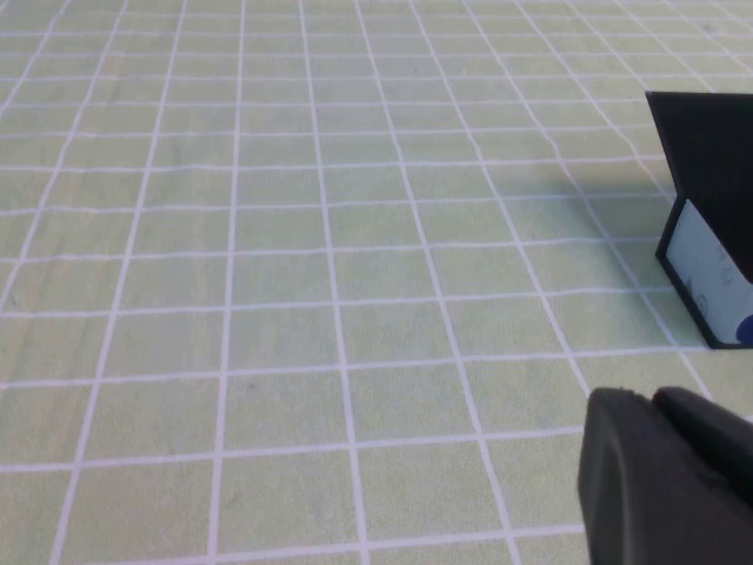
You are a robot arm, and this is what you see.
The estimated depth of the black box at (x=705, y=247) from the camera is 31.6 centimetres.
